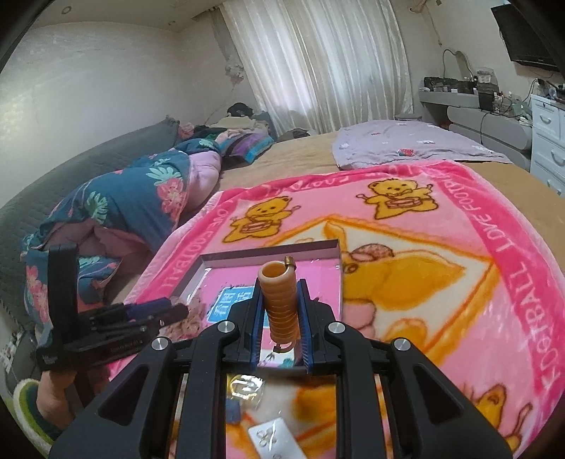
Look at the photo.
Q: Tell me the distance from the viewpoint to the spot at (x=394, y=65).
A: The spot at (x=394, y=65) sits about 1.77 meters away.
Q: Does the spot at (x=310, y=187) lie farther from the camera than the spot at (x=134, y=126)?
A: no
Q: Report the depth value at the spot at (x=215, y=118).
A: Roughly 2.42 meters.
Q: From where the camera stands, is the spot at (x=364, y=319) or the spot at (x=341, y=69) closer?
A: The spot at (x=364, y=319) is nearer the lens.
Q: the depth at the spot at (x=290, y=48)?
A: 1.91 meters, roughly.
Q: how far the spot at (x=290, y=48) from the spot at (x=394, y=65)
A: Looks like 1.29 meters.
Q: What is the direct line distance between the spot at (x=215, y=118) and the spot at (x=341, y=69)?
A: The distance is about 1.70 meters.
